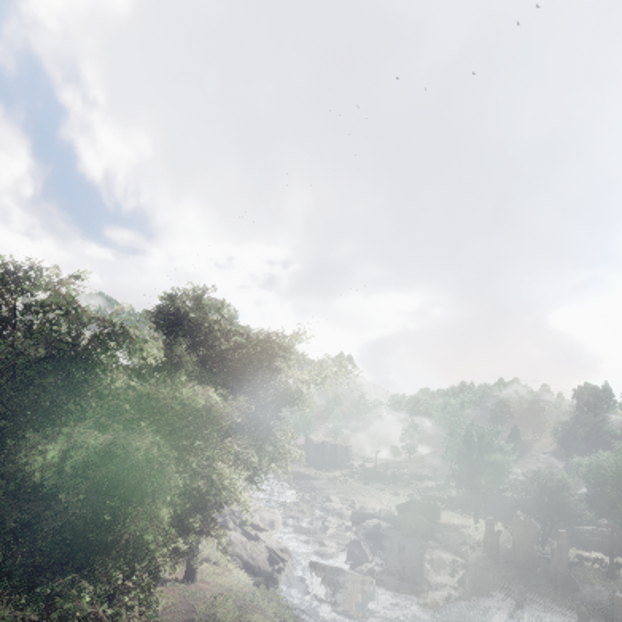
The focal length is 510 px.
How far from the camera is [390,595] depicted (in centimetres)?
4119

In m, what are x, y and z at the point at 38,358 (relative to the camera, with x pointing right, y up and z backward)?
(-4.11, -0.85, -8.07)

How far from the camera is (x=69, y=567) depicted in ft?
27.7

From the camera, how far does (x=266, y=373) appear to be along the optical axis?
2045 centimetres

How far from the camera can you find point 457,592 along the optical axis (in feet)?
135

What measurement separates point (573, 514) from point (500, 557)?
36.6 ft

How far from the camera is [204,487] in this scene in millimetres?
12312

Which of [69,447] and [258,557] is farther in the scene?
[258,557]

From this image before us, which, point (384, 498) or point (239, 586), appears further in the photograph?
point (384, 498)

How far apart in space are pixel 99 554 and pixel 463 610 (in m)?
39.3

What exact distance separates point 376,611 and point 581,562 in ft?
71.9

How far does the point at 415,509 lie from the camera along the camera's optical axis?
2278 inches

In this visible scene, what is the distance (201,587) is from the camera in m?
20.2

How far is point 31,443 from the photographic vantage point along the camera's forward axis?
7141mm

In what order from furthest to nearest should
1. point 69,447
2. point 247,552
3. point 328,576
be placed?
point 328,576
point 247,552
point 69,447

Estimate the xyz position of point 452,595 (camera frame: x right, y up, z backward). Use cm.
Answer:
(1251, -2542, -4069)

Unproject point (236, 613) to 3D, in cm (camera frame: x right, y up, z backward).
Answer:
(-271, -1113, -1723)

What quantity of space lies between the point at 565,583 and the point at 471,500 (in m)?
36.6

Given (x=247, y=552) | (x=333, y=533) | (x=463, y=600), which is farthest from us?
(x=333, y=533)

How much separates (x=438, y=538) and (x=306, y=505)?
25246 mm

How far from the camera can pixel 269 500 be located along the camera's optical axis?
248 ft

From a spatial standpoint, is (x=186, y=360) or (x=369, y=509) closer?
(x=186, y=360)

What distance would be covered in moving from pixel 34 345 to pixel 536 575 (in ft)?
155
